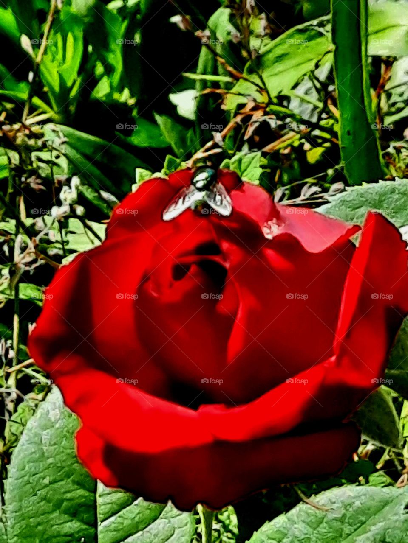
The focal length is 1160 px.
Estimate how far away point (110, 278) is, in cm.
20.3
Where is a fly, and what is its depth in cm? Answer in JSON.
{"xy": [200, 195], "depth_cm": 19.9}
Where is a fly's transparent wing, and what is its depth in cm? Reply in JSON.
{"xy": [182, 202], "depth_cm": 20.3}
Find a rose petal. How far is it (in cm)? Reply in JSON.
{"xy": [220, 463], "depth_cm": 19.7}
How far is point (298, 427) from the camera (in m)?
0.200
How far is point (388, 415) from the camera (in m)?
0.212
